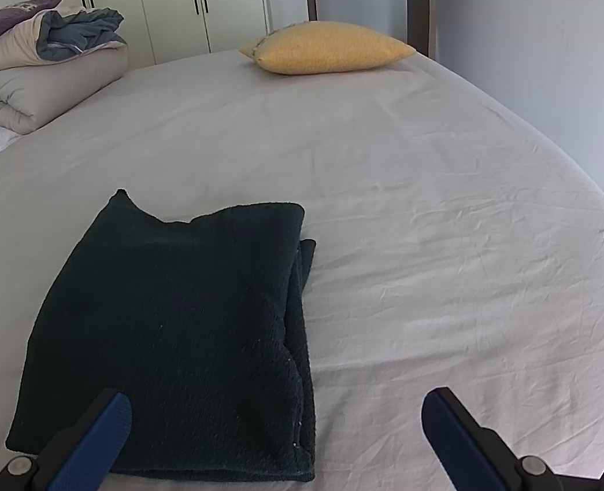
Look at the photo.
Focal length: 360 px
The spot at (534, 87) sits 68.8 inches from the camera.
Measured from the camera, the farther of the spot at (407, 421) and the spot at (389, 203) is the spot at (389, 203).
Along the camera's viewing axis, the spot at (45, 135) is 33.7 inches out.
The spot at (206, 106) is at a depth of 30.7 inches.
